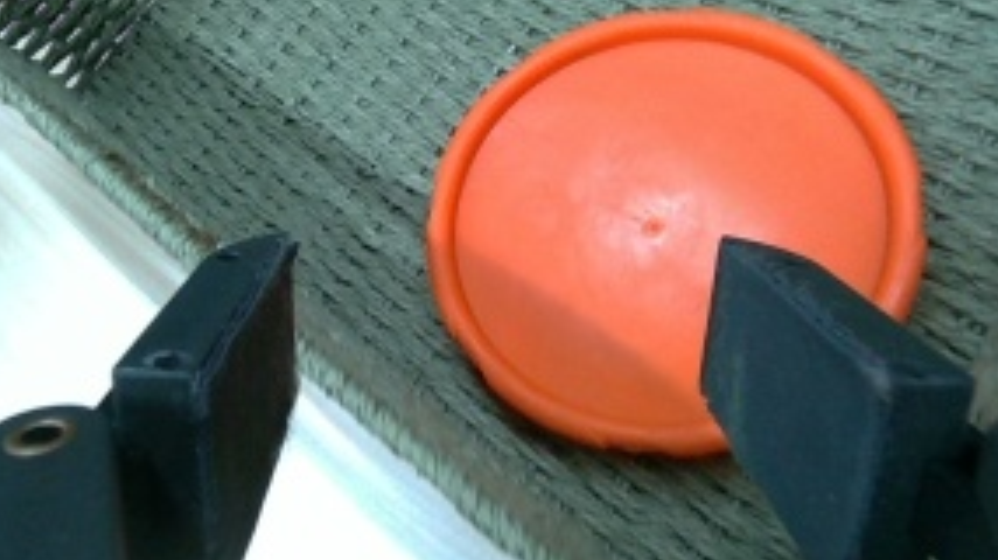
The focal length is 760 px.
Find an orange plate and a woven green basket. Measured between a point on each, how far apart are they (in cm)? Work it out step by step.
Orange plate: pixel (681, 131), depth ≈ 24.9 cm
Woven green basket: pixel (243, 8), depth ≈ 37.0 cm
Gap in the image plane ≈ 18.8 cm
Depth gap = 37.0 - 24.9 = 12.1 cm
Straight-line distance = sqrt(gap in the image plane^2 + depth gap^2) = sqrt(18.8^2 + 12.1^2) = 22.4 cm
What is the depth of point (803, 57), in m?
0.237
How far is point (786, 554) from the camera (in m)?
0.213
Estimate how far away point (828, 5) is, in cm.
26.4
